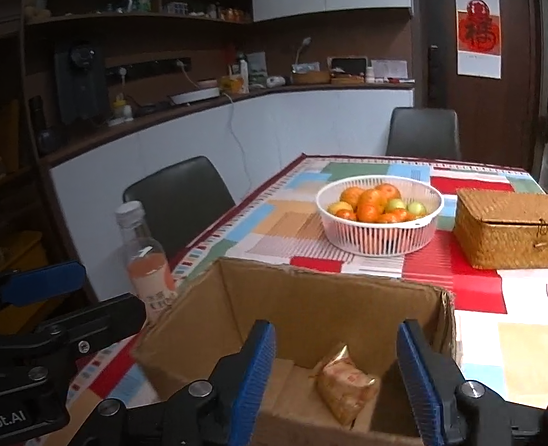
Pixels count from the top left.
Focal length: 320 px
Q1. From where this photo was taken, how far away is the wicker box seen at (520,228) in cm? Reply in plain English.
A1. Maybe 41.9 centimetres.

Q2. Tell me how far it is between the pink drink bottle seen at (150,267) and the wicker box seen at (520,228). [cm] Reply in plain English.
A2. I'd say 57.7 centimetres.

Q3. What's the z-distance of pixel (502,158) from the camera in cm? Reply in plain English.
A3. 197.9 centimetres from the camera.

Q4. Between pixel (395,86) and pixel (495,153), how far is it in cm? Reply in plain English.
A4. It's about 101.5 centimetres.

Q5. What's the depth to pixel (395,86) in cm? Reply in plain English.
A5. Pixel (395,86) sits about 174.3 centimetres away.

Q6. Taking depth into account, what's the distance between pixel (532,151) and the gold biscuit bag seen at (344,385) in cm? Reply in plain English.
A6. Around 241.7 centimetres.

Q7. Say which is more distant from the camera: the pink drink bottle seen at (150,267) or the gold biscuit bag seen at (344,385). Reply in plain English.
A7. It would be the pink drink bottle.

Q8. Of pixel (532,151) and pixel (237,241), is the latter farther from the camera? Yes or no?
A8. no

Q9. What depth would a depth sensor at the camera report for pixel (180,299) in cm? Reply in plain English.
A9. Maybe 28.5 centimetres.

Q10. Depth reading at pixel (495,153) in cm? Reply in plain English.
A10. The depth is 199.1 centimetres.

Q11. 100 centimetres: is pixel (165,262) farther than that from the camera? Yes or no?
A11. no

